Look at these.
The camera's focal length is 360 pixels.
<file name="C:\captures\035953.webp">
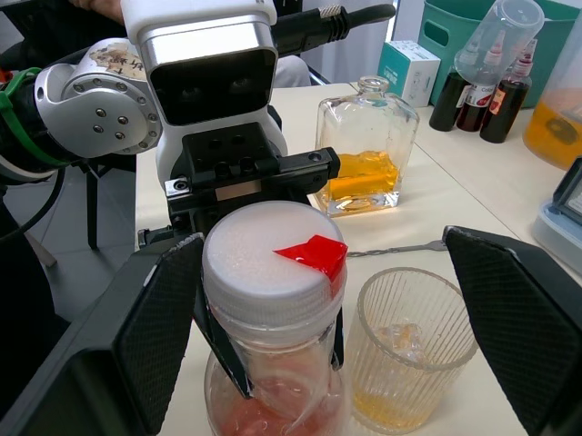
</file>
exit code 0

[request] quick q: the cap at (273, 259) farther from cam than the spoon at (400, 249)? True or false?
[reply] False
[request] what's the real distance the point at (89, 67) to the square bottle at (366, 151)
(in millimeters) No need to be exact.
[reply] 262 mm
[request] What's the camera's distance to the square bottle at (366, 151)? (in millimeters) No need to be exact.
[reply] 375 mm
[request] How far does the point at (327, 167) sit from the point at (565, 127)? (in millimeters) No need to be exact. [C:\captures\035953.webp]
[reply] 490 mm
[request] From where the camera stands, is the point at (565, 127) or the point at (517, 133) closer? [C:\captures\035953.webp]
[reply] The point at (565, 127)
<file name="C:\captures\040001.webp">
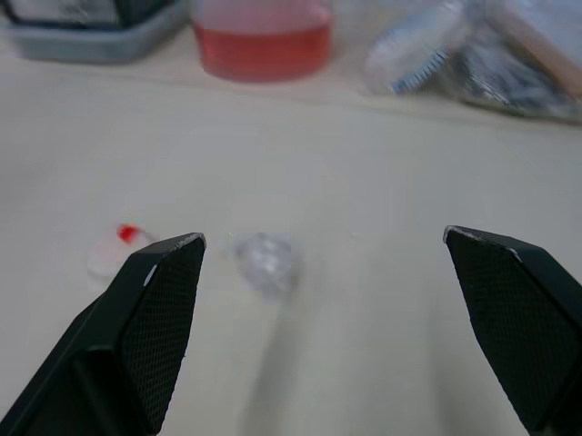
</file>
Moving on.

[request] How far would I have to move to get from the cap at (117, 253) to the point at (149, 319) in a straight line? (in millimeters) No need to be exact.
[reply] 162 mm
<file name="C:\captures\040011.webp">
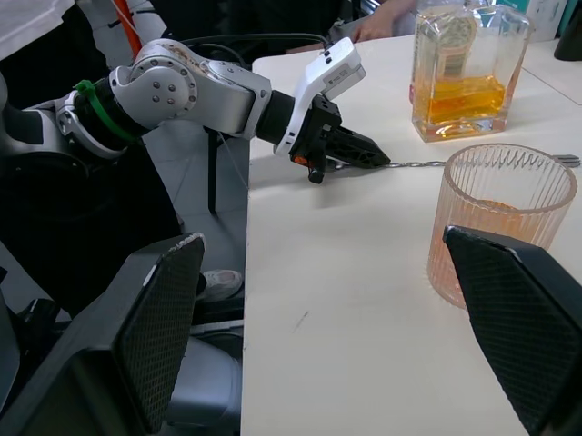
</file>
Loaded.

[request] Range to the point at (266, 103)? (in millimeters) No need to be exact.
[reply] 316 mm
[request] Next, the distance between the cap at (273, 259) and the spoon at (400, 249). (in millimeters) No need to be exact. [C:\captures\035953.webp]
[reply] 304 mm
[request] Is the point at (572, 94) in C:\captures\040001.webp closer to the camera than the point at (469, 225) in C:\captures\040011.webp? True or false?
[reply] False
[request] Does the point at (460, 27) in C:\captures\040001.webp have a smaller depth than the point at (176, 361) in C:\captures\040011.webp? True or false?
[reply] False
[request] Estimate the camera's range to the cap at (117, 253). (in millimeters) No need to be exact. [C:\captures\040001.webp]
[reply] 209 mm
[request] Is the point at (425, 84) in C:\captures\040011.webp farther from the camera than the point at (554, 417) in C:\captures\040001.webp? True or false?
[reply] True
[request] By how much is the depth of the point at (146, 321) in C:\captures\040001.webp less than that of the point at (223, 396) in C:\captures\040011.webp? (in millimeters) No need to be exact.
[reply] 376 mm
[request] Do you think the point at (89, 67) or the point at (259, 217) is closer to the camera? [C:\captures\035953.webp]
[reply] The point at (259, 217)
